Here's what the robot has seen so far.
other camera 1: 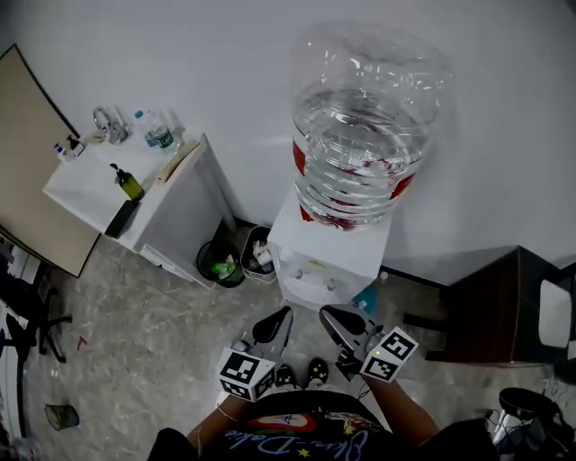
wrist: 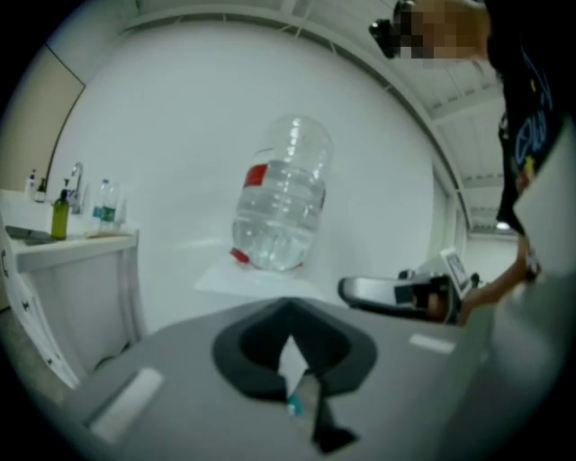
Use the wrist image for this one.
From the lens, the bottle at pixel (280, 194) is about 30.5 centimetres away.
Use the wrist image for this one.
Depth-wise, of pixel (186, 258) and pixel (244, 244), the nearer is pixel (244, 244).
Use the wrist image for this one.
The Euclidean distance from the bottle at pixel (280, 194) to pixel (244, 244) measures 14.8 centimetres.
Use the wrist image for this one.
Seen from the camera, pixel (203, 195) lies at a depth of 49.3 centimetres.
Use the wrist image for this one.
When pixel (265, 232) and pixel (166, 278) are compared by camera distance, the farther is pixel (166, 278).
